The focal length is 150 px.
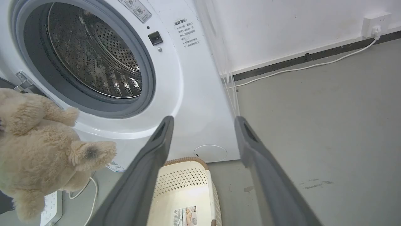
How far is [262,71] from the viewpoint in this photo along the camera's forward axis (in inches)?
34.09

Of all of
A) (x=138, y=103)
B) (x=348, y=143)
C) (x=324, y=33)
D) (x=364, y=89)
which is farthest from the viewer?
(x=324, y=33)

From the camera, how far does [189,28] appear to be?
0.865 ft

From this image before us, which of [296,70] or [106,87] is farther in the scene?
[296,70]

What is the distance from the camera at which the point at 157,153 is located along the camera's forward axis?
82 millimetres

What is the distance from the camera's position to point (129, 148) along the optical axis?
0.549 meters

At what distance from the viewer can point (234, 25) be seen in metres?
0.728

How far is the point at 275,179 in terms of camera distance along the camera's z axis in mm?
66

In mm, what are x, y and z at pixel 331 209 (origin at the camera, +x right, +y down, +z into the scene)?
(345, 257, 378)

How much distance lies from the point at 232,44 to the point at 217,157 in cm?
57.3

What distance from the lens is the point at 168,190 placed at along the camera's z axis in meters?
0.563

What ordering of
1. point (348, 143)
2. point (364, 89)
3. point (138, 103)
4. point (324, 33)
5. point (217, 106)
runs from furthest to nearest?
1. point (324, 33)
2. point (364, 89)
3. point (348, 143)
4. point (138, 103)
5. point (217, 106)

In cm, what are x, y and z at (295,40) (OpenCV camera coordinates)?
(47.8, -34.6, 74.3)

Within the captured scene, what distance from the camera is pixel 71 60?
48.7 centimetres

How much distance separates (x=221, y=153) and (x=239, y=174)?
98 mm

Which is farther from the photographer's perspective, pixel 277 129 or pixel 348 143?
pixel 277 129

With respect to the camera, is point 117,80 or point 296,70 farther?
point 296,70

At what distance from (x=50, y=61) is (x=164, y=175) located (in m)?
0.482

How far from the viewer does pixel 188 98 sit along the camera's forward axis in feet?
1.206

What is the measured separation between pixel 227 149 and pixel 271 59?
23.24 inches

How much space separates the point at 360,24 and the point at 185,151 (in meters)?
0.979

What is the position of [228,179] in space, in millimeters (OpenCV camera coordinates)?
(103, 239, 537)

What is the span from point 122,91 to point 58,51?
0.209 meters
